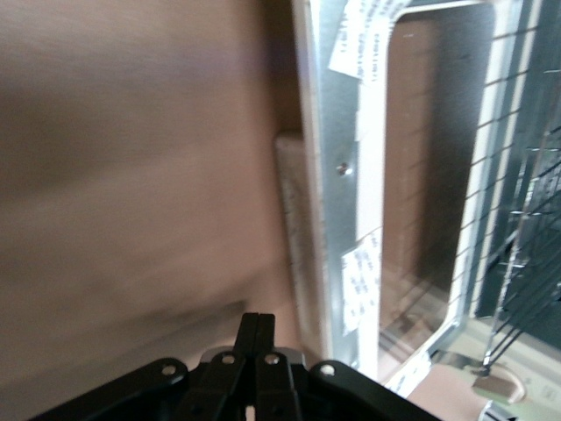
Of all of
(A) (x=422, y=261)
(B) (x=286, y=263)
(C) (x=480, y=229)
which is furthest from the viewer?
(A) (x=422, y=261)

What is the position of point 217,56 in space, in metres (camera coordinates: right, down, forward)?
(-0.025, -0.058, 0.125)

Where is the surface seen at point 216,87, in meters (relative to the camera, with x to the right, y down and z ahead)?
(-0.026, -0.047, 0.129)

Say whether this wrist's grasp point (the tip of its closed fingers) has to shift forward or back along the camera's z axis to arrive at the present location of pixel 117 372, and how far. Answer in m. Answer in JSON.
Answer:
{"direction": "back", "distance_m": 0.018}

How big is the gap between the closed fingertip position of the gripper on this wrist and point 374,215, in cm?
7.3

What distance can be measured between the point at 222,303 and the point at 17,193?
3.74 inches

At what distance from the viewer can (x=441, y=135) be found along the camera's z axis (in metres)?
0.228

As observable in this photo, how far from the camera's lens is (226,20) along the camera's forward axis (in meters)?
0.124

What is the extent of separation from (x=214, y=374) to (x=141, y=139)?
8.1 centimetres

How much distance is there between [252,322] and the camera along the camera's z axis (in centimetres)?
13.9

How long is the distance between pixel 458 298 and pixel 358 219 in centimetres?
17.7

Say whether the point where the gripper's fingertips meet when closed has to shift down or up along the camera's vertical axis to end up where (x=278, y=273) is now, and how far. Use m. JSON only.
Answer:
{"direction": "up", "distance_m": 0.020}

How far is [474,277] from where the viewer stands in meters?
0.277

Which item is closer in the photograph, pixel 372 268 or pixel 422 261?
pixel 372 268

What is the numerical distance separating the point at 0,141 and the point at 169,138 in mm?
48

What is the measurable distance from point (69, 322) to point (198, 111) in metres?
0.089

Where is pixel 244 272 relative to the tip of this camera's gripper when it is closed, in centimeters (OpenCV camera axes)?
(-1.0, -2.3, 1.1)

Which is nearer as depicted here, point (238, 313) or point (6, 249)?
point (6, 249)

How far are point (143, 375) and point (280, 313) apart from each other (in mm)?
103

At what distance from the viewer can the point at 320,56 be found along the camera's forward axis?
11.0 cm

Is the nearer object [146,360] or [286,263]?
[146,360]

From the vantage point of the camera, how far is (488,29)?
181 millimetres

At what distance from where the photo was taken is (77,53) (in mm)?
98

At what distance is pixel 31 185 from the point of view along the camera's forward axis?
0.329ft

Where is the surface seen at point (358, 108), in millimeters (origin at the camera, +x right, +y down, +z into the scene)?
(28, -39, 128)

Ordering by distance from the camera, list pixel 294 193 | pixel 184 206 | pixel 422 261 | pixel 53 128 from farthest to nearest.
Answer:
1. pixel 422 261
2. pixel 294 193
3. pixel 184 206
4. pixel 53 128

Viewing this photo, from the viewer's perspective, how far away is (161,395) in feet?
0.313
